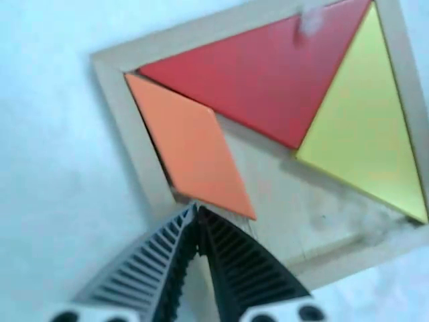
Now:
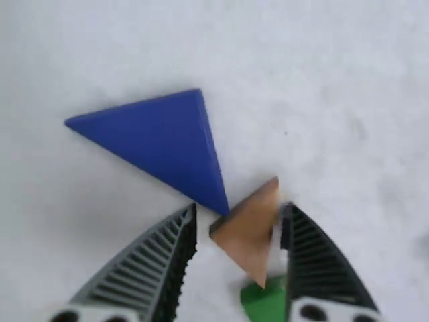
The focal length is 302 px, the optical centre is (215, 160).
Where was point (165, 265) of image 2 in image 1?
on the gripper
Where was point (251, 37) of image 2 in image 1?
out of view
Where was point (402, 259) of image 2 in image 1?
out of view
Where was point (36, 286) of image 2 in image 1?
out of view
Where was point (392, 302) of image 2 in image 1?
out of view
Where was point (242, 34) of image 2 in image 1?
out of view
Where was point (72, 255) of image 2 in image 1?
out of view
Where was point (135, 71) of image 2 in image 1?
out of view
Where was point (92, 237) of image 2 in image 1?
out of view
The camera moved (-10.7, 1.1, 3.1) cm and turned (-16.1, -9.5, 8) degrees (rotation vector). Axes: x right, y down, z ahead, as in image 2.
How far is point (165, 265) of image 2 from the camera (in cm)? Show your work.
Match in image 1: it moves with the camera, so can't triangulate
Depth ≈ 9.4 cm
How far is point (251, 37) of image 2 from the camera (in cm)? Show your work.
Match in image 1: out of view, so can't triangulate
Depth ≈ 10.1 cm
